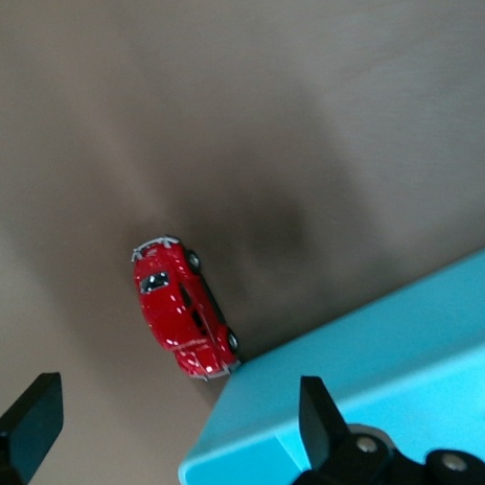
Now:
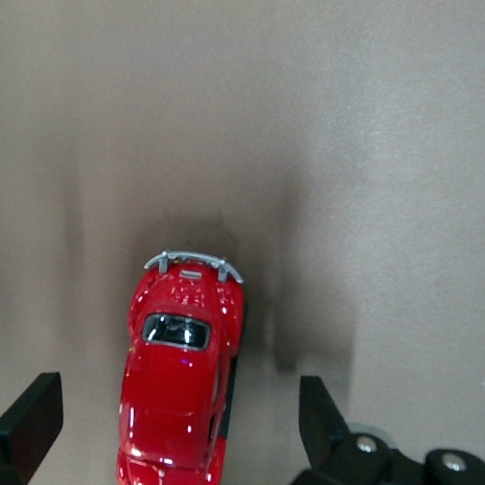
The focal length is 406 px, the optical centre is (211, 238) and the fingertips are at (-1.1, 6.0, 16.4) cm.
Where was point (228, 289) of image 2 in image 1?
[170, 249]
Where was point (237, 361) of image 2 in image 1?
[206, 277]
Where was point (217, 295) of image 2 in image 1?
[166, 255]
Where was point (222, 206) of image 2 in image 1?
[150, 211]
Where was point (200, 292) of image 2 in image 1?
[157, 258]
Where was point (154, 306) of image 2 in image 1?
[142, 276]
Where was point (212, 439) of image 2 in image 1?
[203, 323]
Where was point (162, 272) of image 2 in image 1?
[140, 258]
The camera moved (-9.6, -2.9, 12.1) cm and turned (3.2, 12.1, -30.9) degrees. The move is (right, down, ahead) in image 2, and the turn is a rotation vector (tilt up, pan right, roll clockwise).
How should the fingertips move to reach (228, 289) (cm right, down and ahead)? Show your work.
Same point in image 1: (170, 249)
Lens distortion: small
Without the rotation = (170, 249) rotated by (-3.2, -12.1, 30.9) degrees = (78, 225)
Shift in x = 78 − 228 = -150 px
Pixels from centre = 78 − 211 = -133 px
Depth = (focal length × move right − pixels from centre × move ahead) / shift = (406 × (-9.6) − (-133) × 12.1) / (-150) = (-3897.6 − (-1609.3)) / (-150) = -2288.3 / (-150) = 15.3 cm
Right of the camera = (x − centre x) × depth / focal length = (228 − 211) × 15.3 / 406 = 0.6 cm
Down from the camera = (y − centre y) × depth / focal length = (289 − 238) × 15.3 / 406 = 1.9 cm
Offset = (right, down, depth) − fingertips = (0.6, 1.9, 15.3) − (-1.1, 6.0, 16.4) = (1.7, -4.1, -1.1) cm
Between the fingers? no
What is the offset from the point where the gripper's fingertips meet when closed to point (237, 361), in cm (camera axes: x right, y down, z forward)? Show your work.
Same point in image 1: (206, 277)
Lens distortion: small
Without the rotation = (206, 277) rotated by (-3.2, -12.1, 30.9) degrees = (96, 269)
Shift in x = 96 − 237 = -141 px
Pixels from centre = 96 − 211 = -115 px
Depth = (focal length × move right − pixels from centre × move ahead) / shift = (406 × (-9.6) − (-115) × 12.1) / (-141) = (-3897.6 − (-1391.5)) / (-141) = -2506.1 / (-141) = 17.8 cm
Right of the camera = (x − centre x) × depth / focal length = (237 − 211) × 17.8 / 406 = 1.1 cm
Down from the camera = (y − centre y) × depth / focal length = (361 − 238) × 17.8 / 406 = 5.4 cm
Offset = (right, down, depth) − fingertips = (1.1, 5.4, 17.8) − (-1.1, 6.0, 16.4) = (2.2, -0.6, 1.4) cm
Between the fingers? maybe
